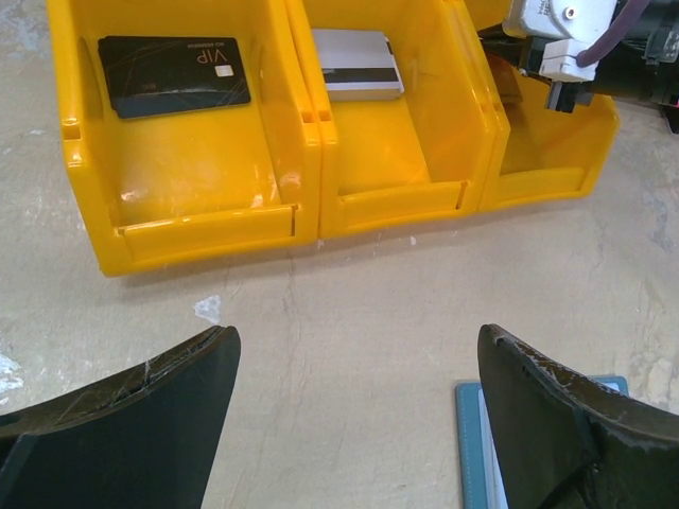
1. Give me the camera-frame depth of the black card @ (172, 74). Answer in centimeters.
about 30.4 centimeters
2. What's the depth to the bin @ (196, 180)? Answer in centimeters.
about 29.4 centimeters
